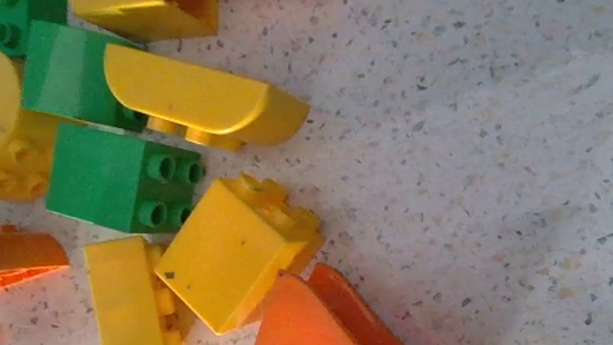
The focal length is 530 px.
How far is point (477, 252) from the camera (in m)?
0.168
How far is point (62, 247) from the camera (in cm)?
22.4
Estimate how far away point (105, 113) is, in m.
0.191
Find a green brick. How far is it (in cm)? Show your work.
Pixel: (127, 183)
Edges: (112, 227), (135, 137)
Size in the image = √((135 − 112)² + (227 − 137)²) = 93 px
Actual size ≈ 3.1 cm
Depth = focal length × actual size / size in the image = 530 × 3.1 / 93 = 17.7 cm
